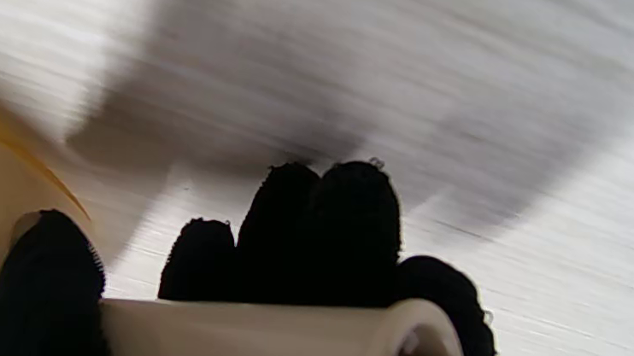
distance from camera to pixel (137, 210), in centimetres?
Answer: Maybe 14.9 centimetres.
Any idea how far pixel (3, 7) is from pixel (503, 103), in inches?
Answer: Just about 3.8 inches.
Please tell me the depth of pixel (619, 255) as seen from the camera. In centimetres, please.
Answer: I'd estimate 13.3 centimetres.
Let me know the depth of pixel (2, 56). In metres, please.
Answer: It's 0.099 metres away.
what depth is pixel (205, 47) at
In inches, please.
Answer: 3.6 inches.
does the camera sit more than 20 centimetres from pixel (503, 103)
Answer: Nope
